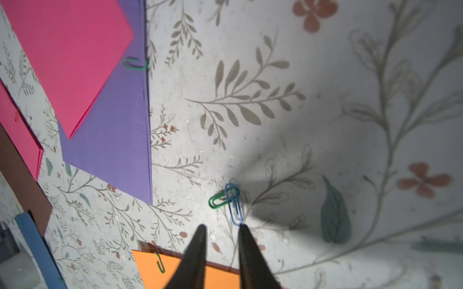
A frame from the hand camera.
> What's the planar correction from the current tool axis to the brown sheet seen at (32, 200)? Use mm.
It's 348 mm to the left and 131 mm down.
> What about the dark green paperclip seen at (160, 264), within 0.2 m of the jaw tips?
Yes.
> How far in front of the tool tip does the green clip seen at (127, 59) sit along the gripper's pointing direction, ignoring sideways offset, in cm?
6.8 cm from the fingertips.
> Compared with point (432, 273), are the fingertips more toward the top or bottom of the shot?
The fingertips are nearer the top of the shot than point (432, 273).
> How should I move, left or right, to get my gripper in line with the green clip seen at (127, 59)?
left
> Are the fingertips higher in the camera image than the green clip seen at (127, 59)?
No.
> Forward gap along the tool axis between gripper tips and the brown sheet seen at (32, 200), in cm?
The brown sheet seen at (32, 200): 15.2 cm.
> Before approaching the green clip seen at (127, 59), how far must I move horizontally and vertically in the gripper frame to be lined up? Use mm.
In the gripper's frame, pointing the fingers straight at the green clip seen at (127, 59) calls for a shift of 72 mm to the left and 85 mm up.
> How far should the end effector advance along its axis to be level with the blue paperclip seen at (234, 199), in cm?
Approx. 1.6 cm.
